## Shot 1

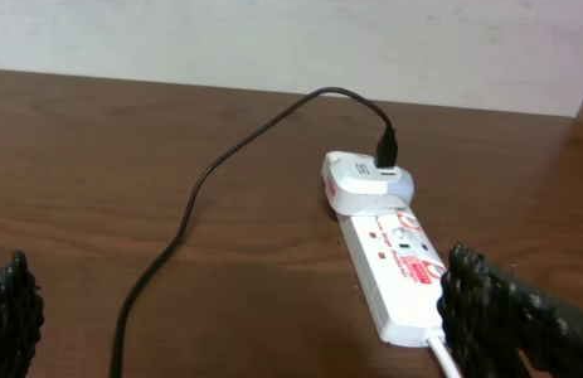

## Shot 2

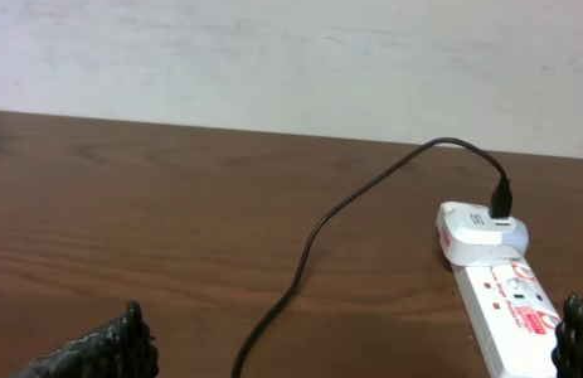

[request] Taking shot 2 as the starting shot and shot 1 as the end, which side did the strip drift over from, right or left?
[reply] Right
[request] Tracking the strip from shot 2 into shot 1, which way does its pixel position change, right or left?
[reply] Left
